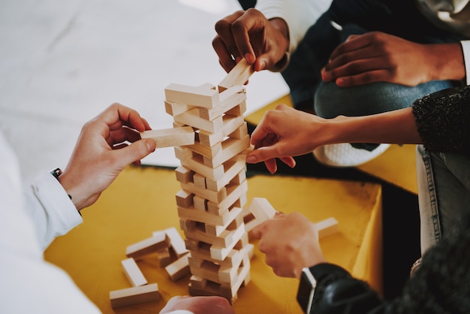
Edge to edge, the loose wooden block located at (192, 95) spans 0.02 meters.
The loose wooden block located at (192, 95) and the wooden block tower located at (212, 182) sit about 0.13 meters from each other.
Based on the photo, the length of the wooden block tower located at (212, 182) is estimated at 0.28 meters.
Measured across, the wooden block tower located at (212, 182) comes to 0.09 meters.
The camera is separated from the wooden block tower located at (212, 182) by 0.93 meters.
